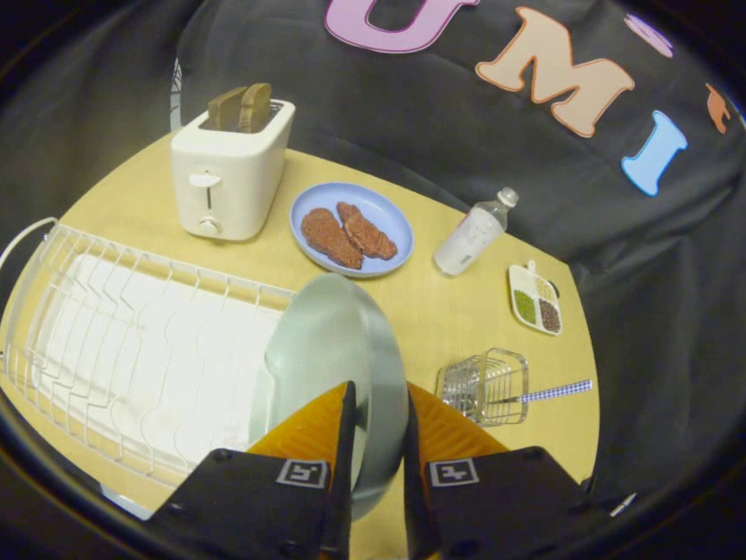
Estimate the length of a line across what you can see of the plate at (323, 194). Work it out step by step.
True size: about 21.2 cm
Edge pixels: (291, 211), (412, 249)
Apparent size = sqrt((412 - 291)^2 + (249 - 211)^2) = 127 px
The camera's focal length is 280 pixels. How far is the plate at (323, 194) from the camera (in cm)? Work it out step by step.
Depth = focal length * true size / apparent size = 280 * 21.2 / 127 = 46.7 cm
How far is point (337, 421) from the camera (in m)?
0.101
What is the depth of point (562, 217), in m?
0.661
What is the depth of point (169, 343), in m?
0.243
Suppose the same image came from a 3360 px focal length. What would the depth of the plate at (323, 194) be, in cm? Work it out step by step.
Depth = focal length * true size / apparent size = 3360 * 21.2 / 127 = 560.9 cm
